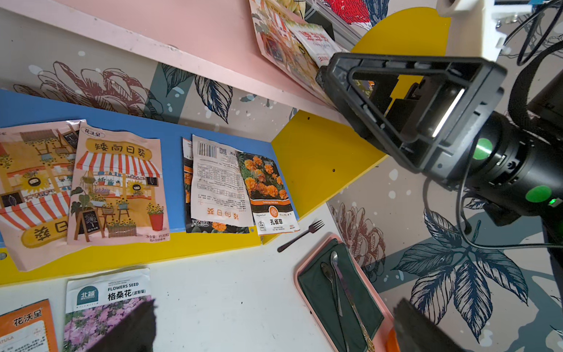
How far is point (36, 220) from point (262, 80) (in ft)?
0.944

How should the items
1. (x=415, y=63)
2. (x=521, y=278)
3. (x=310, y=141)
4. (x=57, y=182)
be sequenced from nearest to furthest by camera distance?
(x=415, y=63)
(x=57, y=182)
(x=310, y=141)
(x=521, y=278)

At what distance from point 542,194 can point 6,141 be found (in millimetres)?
526

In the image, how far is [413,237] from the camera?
762 millimetres

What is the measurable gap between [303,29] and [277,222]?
320mm

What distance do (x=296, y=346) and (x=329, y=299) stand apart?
0.516 feet

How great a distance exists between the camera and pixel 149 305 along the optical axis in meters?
0.092

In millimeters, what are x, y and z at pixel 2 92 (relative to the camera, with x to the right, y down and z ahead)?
(-365, -102, 308)

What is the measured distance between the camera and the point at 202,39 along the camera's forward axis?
169mm

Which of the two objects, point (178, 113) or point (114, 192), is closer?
point (114, 192)

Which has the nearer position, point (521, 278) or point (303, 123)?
point (303, 123)

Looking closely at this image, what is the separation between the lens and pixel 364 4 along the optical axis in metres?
0.576

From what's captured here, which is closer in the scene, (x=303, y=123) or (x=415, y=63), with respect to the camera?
(x=415, y=63)

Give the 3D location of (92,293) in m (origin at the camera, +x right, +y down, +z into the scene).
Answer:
(-0.289, 0.166, 0.370)

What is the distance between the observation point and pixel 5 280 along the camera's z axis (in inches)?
12.58

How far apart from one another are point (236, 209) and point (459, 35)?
1.200 feet

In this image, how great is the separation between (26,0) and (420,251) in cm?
87.8

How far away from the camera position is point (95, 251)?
0.399m

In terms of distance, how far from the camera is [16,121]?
30.1 cm

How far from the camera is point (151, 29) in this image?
140 mm

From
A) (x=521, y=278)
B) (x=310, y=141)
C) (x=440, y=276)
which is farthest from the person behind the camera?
(x=440, y=276)

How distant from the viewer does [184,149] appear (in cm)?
43.8

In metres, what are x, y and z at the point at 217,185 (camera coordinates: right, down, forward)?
(-0.116, 0.015, 0.439)
